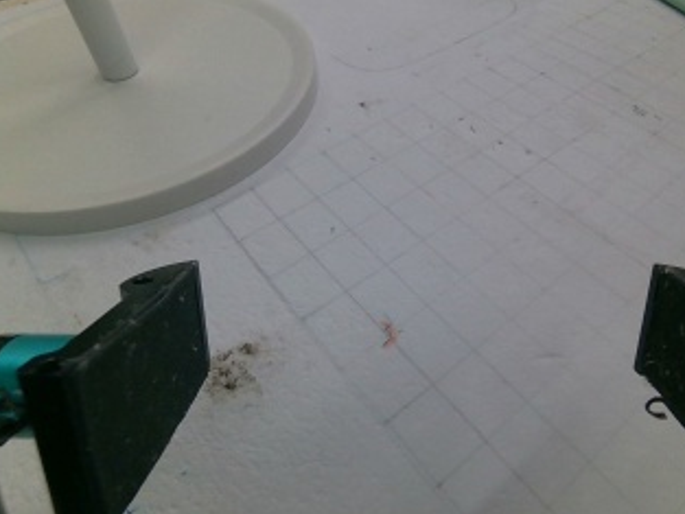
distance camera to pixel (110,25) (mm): 237
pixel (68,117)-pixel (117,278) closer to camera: pixel (117,278)
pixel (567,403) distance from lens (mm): 148
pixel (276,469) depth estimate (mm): 141
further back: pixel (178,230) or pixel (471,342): pixel (178,230)
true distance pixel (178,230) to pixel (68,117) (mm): 92
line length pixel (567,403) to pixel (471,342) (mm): 36
